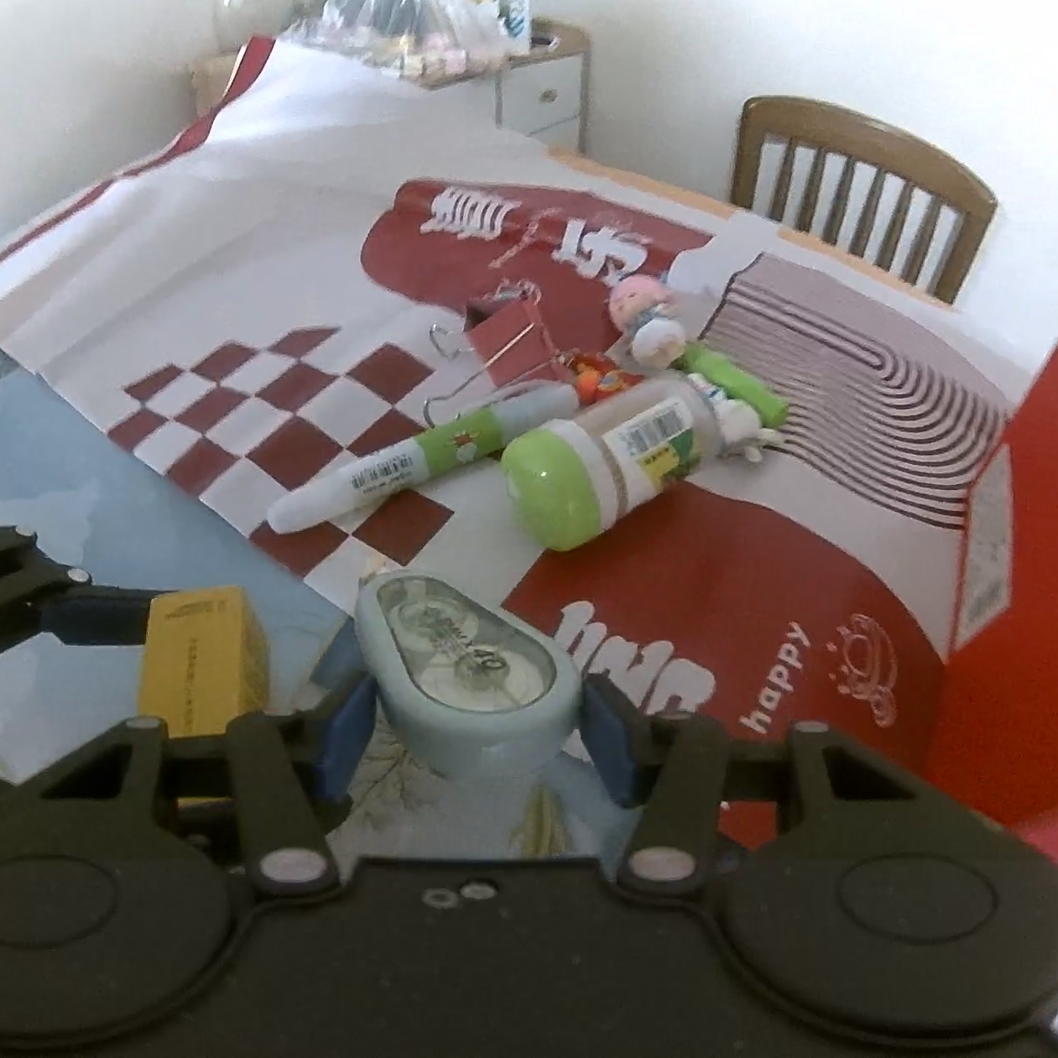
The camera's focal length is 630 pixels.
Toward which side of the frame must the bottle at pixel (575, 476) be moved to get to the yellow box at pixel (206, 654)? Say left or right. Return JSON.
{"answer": "left"}
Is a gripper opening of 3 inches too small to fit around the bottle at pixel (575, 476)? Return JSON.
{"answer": false}
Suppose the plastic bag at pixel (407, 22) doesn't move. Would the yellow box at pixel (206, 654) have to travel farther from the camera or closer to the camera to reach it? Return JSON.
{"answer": "farther"}
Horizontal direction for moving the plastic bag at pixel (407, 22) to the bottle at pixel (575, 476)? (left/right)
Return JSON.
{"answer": "right"}
